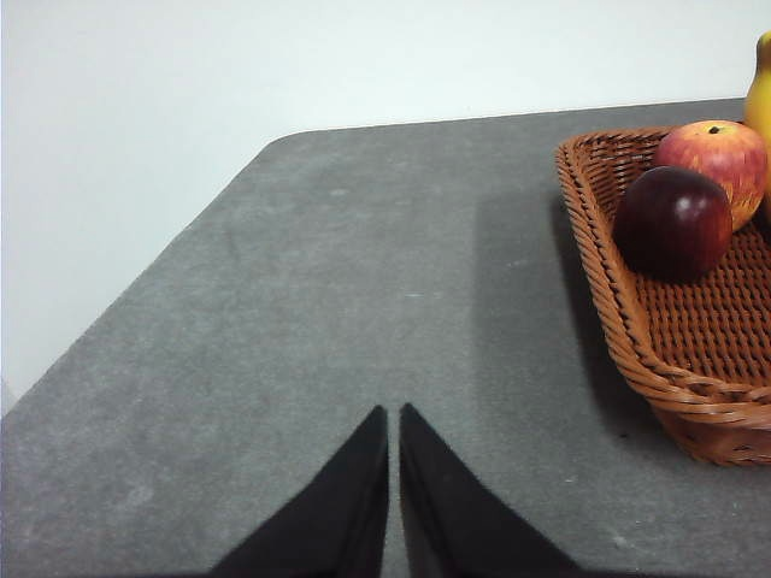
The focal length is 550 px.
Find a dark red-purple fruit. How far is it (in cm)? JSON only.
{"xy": [672, 216], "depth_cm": 30.9}
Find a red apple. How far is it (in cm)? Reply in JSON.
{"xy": [721, 149], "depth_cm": 33.8}
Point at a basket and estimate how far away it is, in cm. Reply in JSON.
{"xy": [689, 343], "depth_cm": 28.8}
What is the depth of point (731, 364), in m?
0.27
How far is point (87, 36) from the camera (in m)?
0.70
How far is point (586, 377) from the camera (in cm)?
29.0
